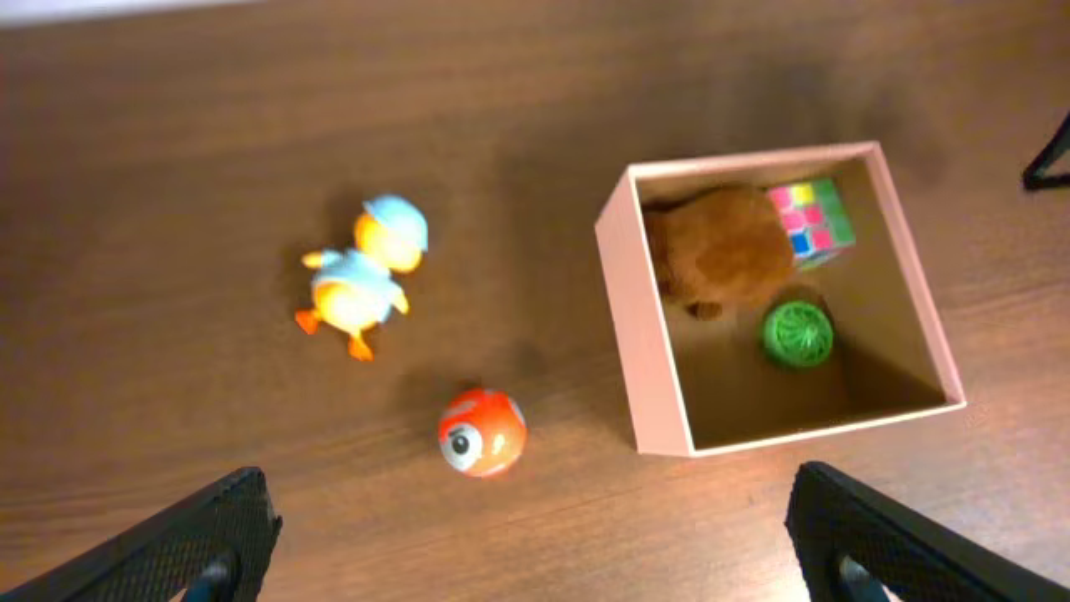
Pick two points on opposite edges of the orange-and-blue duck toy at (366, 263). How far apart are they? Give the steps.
True size ≈ 10.7 cm
Endpoints: (333, 325), (401, 198)
Size in pixels = √((401 − 333)² + (325 − 198)²) = 144 px
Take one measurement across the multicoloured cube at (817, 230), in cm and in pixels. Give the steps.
True size ≈ 6.4 cm
Endpoints: (798, 183), (829, 259)
Size in pixels = √((829 − 798)² + (259 − 183)²) = 82 px
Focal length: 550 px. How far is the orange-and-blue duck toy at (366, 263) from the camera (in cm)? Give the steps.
Depth = focal length × true size / size in pixels = 550 × 10.7 / 144 = 40.9 cm
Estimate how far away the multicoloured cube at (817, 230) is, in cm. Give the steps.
Depth = focal length × true size / size in pixels = 550 × 6.4 / 82 = 42.9 cm
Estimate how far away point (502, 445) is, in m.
0.354
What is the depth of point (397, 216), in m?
0.403
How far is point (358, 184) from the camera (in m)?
0.455
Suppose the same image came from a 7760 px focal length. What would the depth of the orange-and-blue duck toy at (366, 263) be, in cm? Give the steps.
Depth = focal length × true size / size in pixels = 7760 × 10.7 / 144 = 576.6 cm
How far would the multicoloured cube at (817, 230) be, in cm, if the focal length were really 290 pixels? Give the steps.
Depth = focal length × true size / size in pixels = 290 × 6.4 / 82 = 22.6 cm
